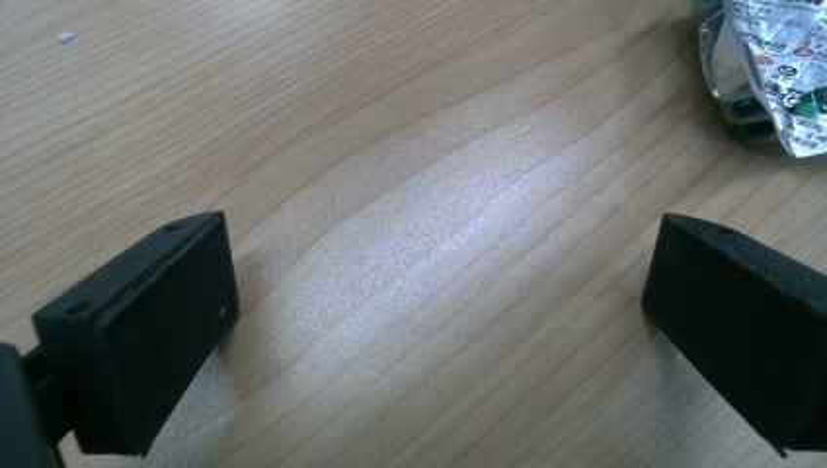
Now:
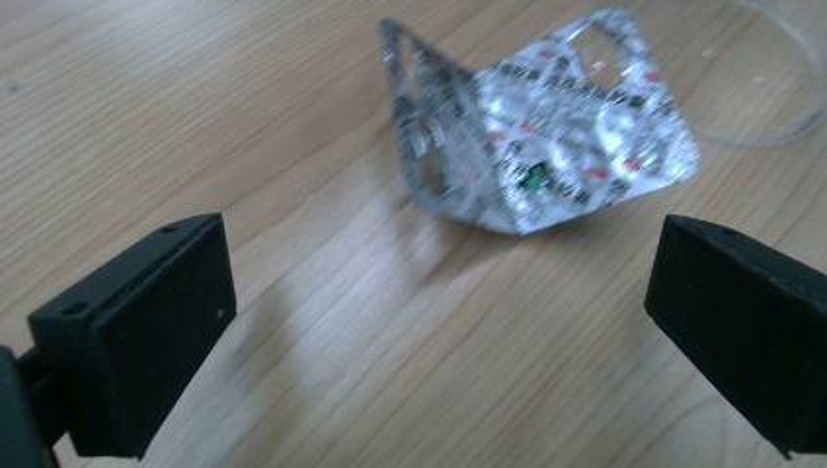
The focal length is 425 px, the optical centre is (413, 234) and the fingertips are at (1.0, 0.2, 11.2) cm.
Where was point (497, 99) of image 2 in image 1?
[763, 22]
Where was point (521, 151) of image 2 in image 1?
[794, 75]
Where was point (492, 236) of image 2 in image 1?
[753, 158]
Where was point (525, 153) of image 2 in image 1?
[799, 77]
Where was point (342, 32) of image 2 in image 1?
out of view
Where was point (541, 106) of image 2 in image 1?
[825, 29]
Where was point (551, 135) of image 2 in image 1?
out of view
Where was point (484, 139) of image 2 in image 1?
[750, 59]
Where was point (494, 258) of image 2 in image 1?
[757, 179]
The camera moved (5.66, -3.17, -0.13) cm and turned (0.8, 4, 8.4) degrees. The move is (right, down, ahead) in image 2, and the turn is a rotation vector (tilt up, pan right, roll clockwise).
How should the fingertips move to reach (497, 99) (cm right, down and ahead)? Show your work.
Match in image 1: (763, 22)
Lens distortion: small
Corrected for the turn = (763, 22) rotated by (-0.8, -4, -8.4) degrees = (682, -4)
Shift in x = 682 − 497 = 185 px
Pixels from centre = 682 − 413 = 269 px
Depth = (focal length × move right − pixels from centre × move ahead) ÷ shift = (425 × 5.66 − 269 × (-0.13)) ÷ 185 = (2405.5 − (-34.97)) ÷ 185 = 2440.47 ÷ 185 = 13.2 cm
Right of the camera = (x − centre x) × depth ÷ focal length = (497 − 413) × 13.2 ÷ 425 = 2.6 cm
Down from the camera = (y − centre y) × depth ÷ focal length = (99 − 234) × 13.2 ÷ 425 = -4.2 cm
Offset = (right, down, depth) − fingertips = (2.6, -4.2, 13.2) − (1.0, 0.2, 11.2) = (1.6, -4.4, 2.0) cm
Between the fingers? no
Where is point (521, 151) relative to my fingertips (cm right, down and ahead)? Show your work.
Match in image 1: (794, 75)
Lens distortion: small
Corrected for the turn = (794, 75) rotated by (-0.8, -4, -8.4) degrees = (717, 42)
Shift in x = 717 − 521 = 196 px
Pixels from centre = 717 − 413 = 304 px
Depth = (focal length × move right − pixels from centre × move ahead) ÷ shift = (425 × 5.66 − 304 × (-0.13)) ÷ 196 = (2405.5 − (-39.52)) ÷ 196 = 2445.02 ÷ 196 = 12.5 cm
Right of the camera = (x − centre x) × depth ÷ focal length = (521 − 413) × 12.5 ÷ 425 = 3.2 cm
Down from the camera = (y − centre y) × depth ÷ focal length = (151 − 234) × 12.5 ÷ 425 = -2.4 cm
Offset = (right, down, depth) − fingertips = (3.2, -2.4, 12.5) − (1.0, 0.2, 11.2) = (2.2, -2.6, 1.3) cm
Between the fingers? no
